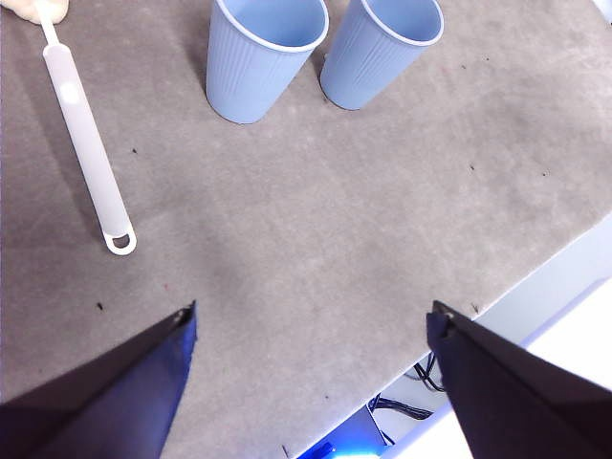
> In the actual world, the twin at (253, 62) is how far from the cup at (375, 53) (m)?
Around 0.108 m
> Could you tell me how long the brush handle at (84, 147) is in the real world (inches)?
Around 6.5 in
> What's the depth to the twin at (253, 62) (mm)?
Around 304 mm
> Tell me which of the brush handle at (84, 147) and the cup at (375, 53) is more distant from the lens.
The cup
